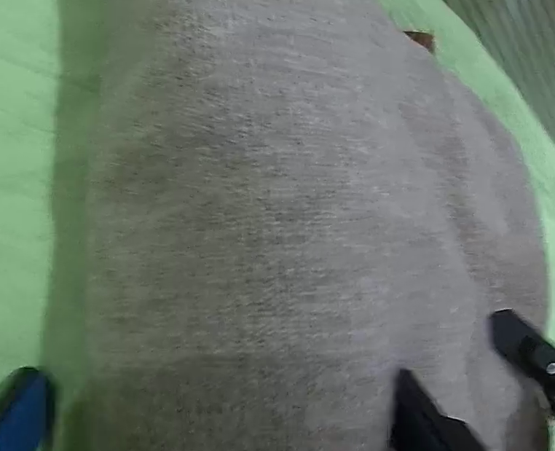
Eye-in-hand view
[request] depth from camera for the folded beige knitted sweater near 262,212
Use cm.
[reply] 8.9 cm
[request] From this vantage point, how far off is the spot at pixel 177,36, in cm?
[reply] 9.1 cm
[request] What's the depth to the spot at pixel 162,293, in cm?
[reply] 8.4 cm
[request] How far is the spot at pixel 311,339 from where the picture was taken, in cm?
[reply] 8.6 cm
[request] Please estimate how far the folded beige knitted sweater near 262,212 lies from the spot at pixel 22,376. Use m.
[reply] 0.064 m
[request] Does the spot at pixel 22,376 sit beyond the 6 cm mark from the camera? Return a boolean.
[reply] true
